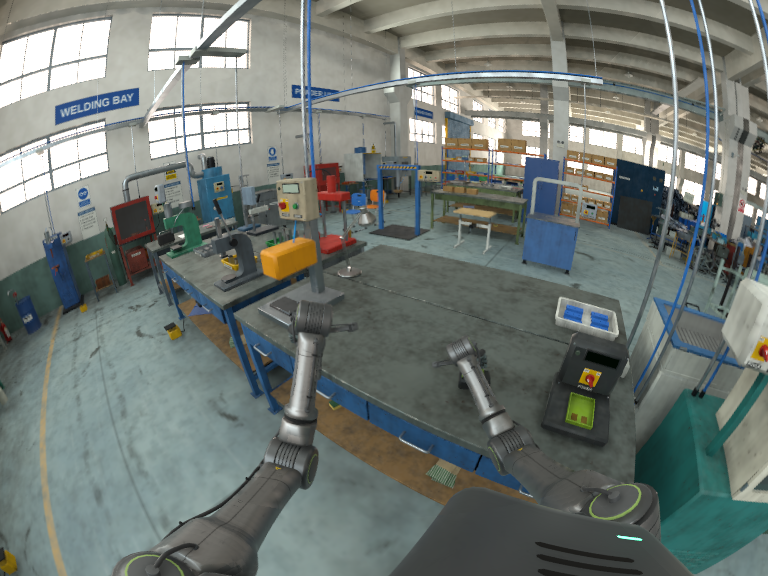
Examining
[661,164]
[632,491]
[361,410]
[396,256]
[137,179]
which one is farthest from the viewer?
[661,164]

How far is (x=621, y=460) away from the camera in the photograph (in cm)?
61.8

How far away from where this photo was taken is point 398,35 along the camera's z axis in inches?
347.61

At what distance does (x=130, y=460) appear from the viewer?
1.293 m

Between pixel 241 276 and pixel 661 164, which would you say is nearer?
pixel 241 276

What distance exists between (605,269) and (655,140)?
15141mm

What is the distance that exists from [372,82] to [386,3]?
11.215 ft

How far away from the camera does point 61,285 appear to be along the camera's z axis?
304.3cm

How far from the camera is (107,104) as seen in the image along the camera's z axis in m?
3.183

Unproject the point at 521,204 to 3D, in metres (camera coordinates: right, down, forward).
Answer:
(2.633, -1.599, 5.027)

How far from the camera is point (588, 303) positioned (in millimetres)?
1553

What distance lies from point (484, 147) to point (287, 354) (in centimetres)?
975.4

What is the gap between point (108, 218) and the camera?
407.7cm

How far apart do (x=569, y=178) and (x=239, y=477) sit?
3210.1 cm

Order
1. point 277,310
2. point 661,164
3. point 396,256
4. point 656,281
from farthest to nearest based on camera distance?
1. point 661,164
2. point 656,281
3. point 396,256
4. point 277,310

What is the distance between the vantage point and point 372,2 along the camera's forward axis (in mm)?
6052

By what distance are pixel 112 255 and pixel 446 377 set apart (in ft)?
20.435

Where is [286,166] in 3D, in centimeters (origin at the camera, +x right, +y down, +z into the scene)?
(-282.4, -352.0, 765.9)

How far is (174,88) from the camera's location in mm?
4307

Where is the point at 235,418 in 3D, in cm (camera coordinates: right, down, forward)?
(-110.8, 97.4, 184.0)

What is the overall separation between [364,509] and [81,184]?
7.131m

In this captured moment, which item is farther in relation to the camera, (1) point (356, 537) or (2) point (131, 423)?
(2) point (131, 423)

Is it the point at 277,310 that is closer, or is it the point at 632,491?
the point at 632,491
